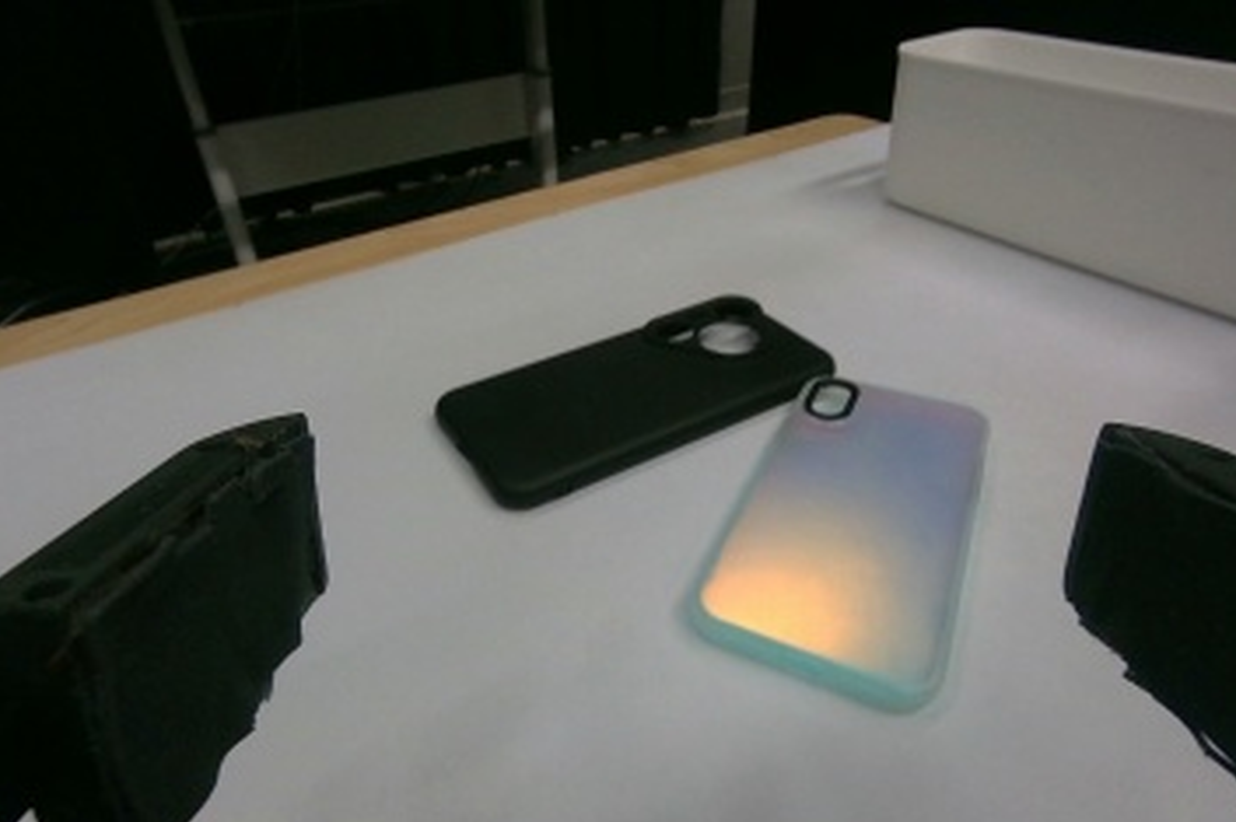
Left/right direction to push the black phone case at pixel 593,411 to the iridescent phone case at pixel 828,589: right.
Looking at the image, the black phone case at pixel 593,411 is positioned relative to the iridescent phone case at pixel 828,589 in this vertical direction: up.
